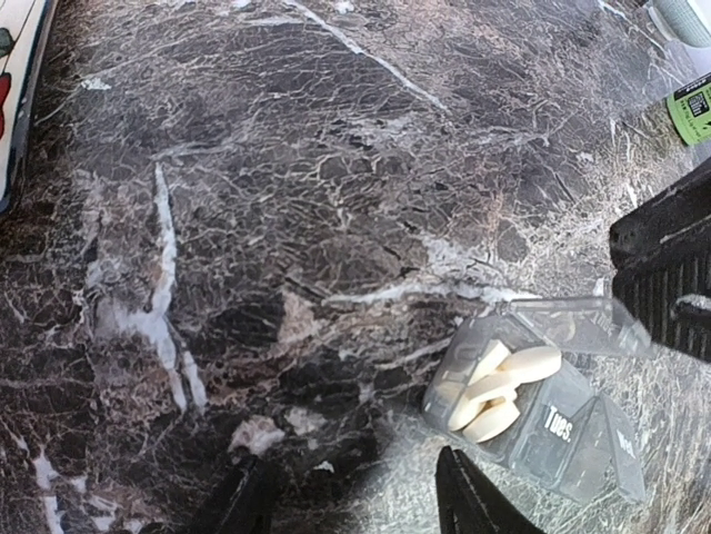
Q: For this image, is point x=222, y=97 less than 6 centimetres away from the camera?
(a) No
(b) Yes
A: a
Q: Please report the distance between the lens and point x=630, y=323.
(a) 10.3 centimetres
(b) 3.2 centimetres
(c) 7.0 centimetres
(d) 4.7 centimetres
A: c
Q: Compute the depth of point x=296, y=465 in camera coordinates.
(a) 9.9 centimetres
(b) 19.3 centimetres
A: a
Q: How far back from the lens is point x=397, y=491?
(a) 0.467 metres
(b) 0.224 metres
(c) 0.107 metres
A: c
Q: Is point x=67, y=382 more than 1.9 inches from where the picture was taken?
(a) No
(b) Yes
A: b
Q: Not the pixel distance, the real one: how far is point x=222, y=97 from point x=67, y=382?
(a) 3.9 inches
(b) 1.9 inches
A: a
